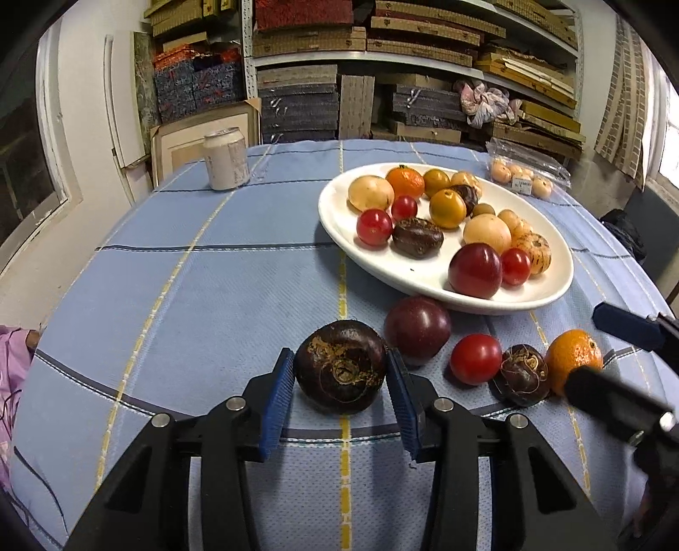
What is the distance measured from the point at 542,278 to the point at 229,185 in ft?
1.33

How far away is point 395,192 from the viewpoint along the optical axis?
270 mm

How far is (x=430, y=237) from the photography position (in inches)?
7.81

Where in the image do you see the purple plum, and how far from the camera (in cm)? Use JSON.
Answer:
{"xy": [418, 329], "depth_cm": 13.2}

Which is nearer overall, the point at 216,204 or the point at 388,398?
the point at 388,398

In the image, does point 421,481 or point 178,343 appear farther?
point 178,343

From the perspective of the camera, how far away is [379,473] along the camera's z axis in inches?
4.15

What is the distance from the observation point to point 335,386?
0.347 feet

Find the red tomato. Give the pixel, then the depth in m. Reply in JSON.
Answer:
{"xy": [476, 358], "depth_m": 0.124}

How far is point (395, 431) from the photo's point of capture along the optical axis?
12.2 cm

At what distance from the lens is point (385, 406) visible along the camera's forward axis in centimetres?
13.3

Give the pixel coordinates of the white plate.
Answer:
(429, 282)

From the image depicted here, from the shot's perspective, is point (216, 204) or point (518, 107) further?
point (518, 107)

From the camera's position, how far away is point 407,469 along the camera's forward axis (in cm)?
10.6

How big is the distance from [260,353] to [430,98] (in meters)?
1.38

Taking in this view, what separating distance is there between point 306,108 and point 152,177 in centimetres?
96.1

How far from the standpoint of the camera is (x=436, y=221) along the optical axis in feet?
0.79

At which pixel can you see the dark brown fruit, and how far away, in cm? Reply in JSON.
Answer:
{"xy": [340, 372], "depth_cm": 10.7}

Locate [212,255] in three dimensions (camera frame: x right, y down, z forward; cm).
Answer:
(-12.3, -3.1, 22.8)

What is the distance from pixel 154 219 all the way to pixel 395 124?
123.7 centimetres

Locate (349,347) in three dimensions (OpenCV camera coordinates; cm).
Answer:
(0.4, 2.6, 11.1)

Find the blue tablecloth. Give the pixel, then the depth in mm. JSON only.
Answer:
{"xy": [191, 297], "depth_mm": 190}
